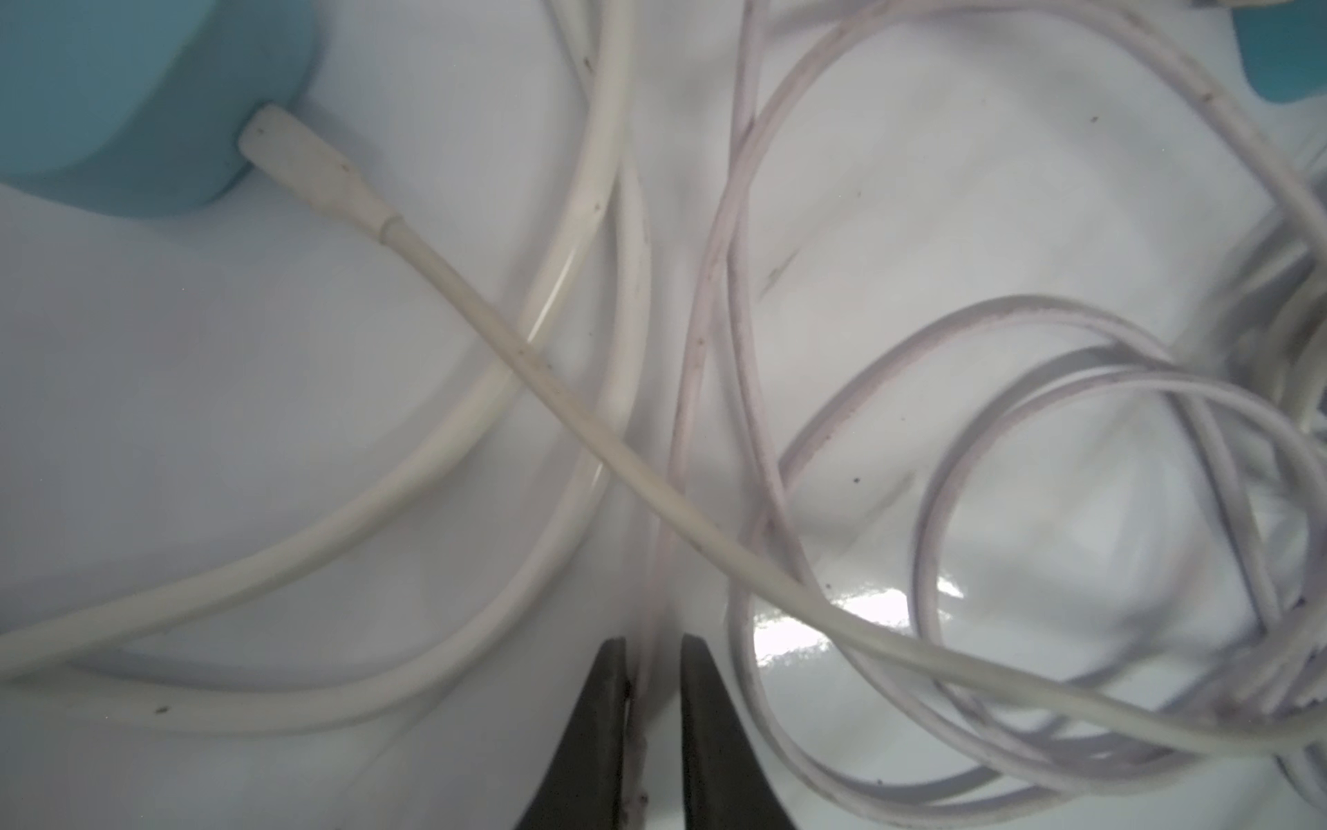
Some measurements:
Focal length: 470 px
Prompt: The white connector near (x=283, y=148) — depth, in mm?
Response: 86 mm.

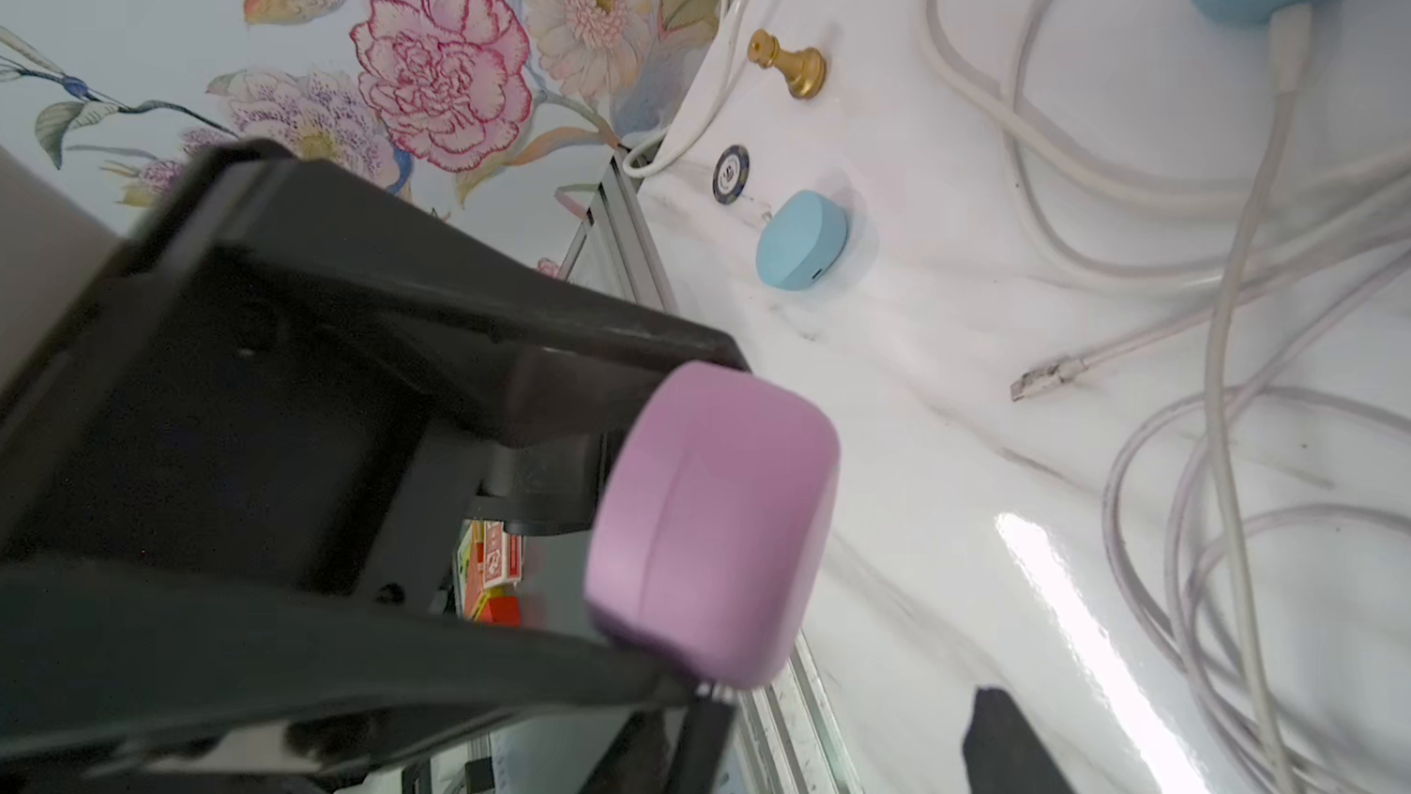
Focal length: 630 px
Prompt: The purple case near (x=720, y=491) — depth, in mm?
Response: 78 mm.

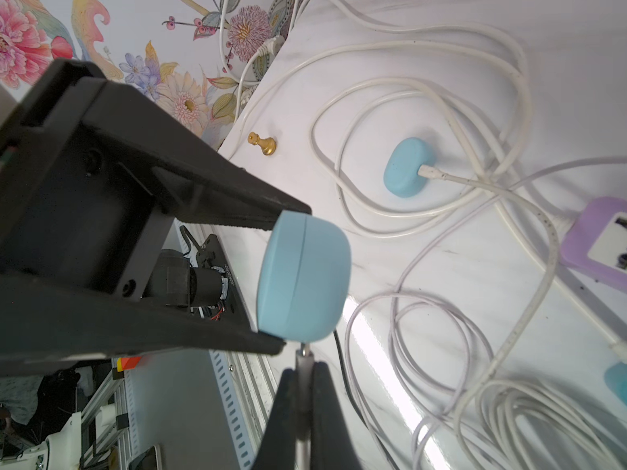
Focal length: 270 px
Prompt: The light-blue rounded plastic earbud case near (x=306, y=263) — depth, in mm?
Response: 74 mm.

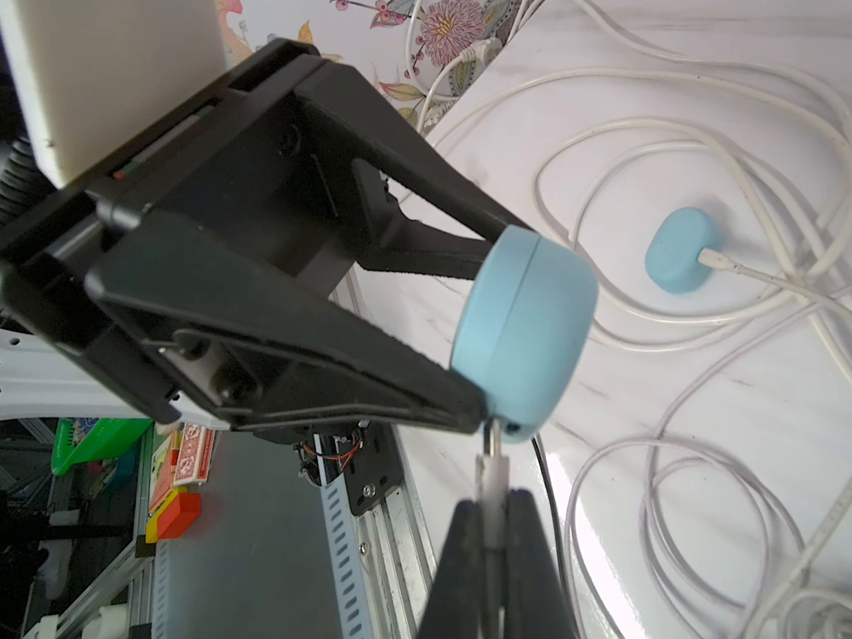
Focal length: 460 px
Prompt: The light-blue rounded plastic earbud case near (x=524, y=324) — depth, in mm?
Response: 93 mm.

